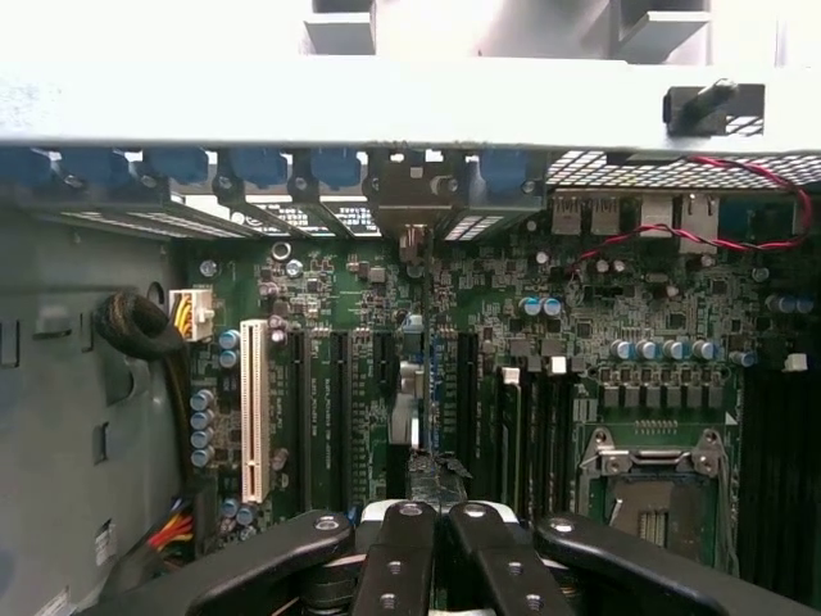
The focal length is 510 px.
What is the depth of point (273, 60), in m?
0.093
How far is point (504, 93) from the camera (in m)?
0.094
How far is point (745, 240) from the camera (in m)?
0.245
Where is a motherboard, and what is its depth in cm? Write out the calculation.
Position in the image: (574, 384)
Opposite edges: (191, 355), (743, 384)
Apparent span = √((743 - 191)² + (384 - 355)²) = 553 px
Real span ≈ 27.5 cm
Depth = focal length × real span / apparent span = 510 × 27.5 / 553 = 25.4 cm
